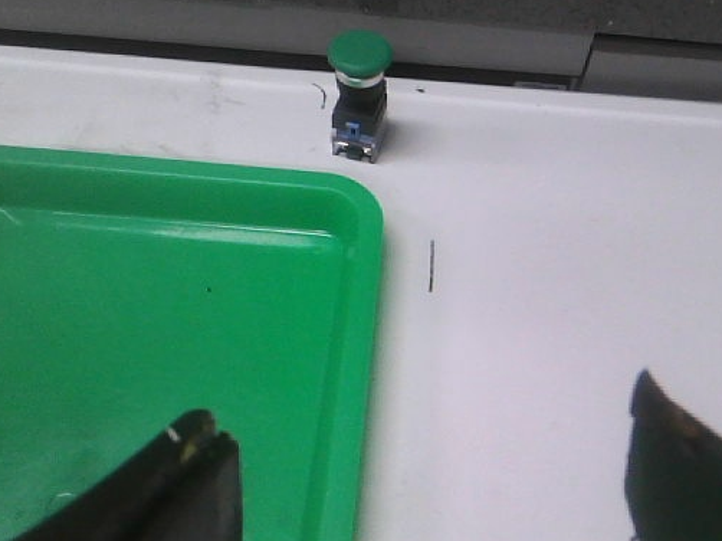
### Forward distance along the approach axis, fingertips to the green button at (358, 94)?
Roughly 0.335 m

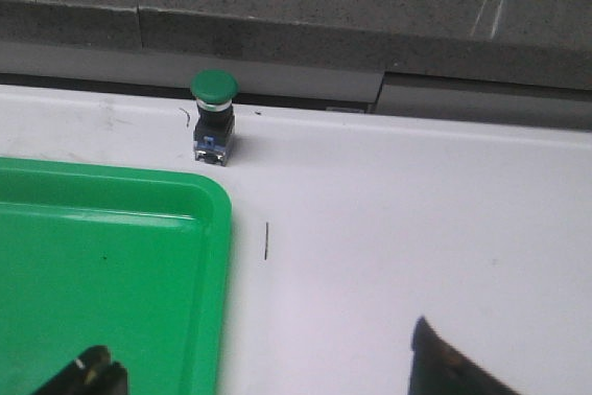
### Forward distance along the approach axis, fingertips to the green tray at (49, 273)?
Roughly 0.252 m

